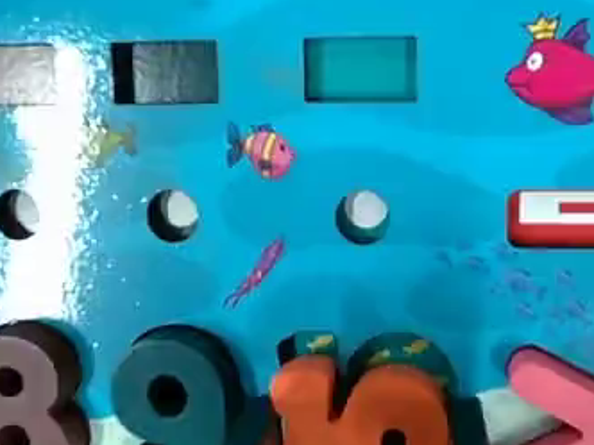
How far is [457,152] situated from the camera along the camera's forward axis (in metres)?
0.147

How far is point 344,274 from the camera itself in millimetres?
157

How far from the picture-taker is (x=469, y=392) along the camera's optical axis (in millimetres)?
154

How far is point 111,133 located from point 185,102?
18 mm

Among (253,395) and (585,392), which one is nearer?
(585,392)

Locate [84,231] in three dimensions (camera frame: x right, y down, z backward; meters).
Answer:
(-0.048, 0.002, -0.170)

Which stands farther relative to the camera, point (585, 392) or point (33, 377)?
point (33, 377)

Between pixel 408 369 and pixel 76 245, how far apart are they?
3.26 inches

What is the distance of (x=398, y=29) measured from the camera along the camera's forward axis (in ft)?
0.477

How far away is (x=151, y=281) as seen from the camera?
0.552 feet

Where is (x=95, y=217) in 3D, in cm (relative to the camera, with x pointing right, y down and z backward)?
(-4.6, -0.1, -16.9)

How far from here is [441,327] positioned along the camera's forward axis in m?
0.154

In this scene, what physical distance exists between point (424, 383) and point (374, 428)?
0.014 m

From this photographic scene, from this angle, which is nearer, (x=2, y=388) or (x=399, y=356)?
(x=399, y=356)

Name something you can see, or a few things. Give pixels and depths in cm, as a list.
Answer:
- board (442, 111): 14.6 cm

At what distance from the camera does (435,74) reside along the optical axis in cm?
14.5

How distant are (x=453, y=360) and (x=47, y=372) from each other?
0.306ft

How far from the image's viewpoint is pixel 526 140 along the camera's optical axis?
143mm
